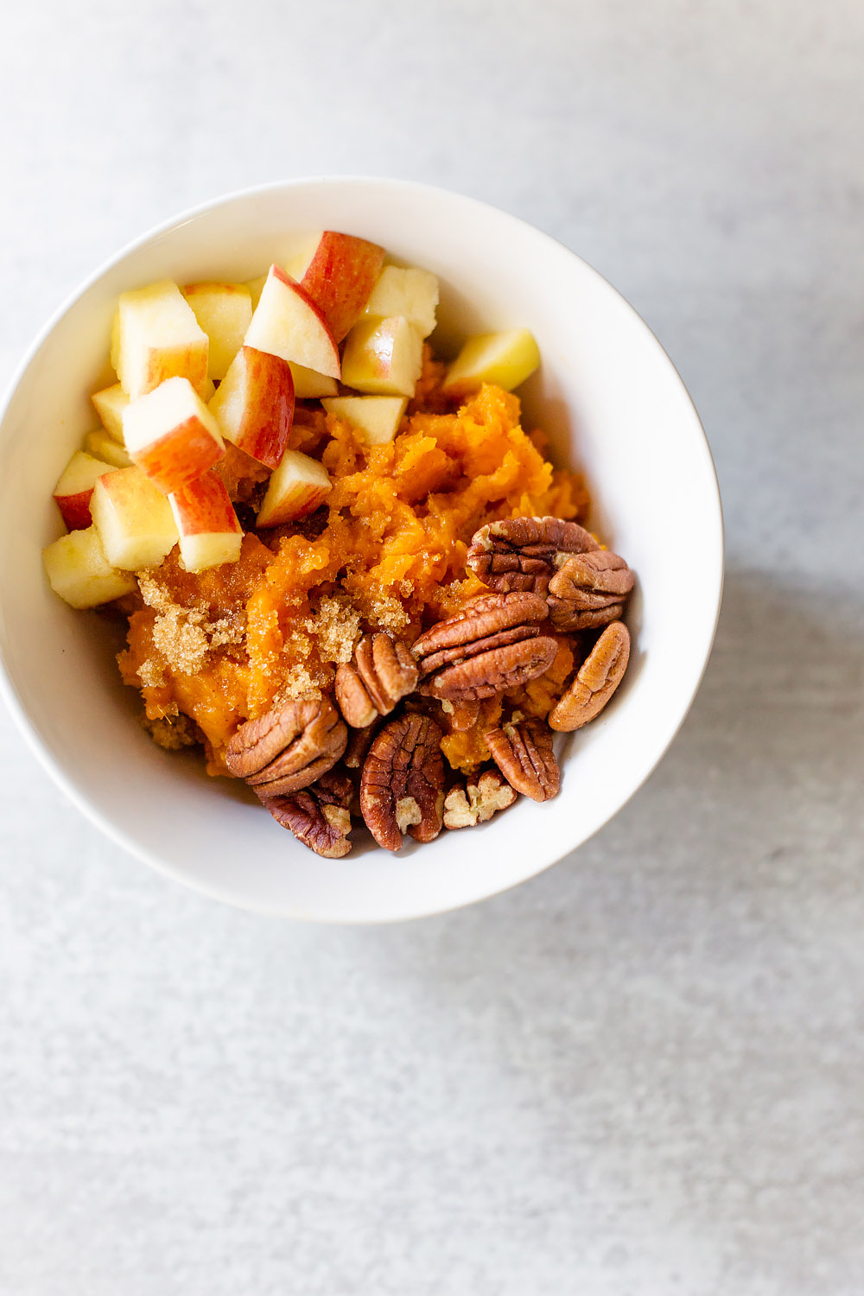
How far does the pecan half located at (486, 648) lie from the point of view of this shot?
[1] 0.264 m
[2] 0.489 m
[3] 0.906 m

1

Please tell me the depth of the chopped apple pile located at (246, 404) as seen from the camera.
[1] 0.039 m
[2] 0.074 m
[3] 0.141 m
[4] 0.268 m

4

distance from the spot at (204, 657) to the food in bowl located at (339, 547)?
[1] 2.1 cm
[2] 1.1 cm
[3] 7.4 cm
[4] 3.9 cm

4

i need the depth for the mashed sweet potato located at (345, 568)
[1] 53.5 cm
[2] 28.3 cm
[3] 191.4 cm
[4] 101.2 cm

2

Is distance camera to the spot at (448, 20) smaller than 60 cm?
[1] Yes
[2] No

1

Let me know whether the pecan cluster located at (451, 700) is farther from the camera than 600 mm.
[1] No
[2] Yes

1

